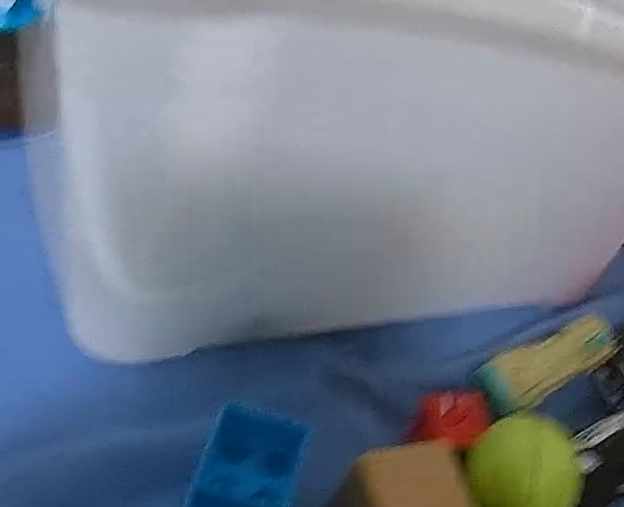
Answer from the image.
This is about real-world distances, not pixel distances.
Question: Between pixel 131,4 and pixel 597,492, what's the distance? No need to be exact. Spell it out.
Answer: one hundred ninety-six millimetres

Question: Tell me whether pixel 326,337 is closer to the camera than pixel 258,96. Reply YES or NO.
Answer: NO

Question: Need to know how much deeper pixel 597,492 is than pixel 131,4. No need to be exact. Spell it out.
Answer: seventy-six millimetres

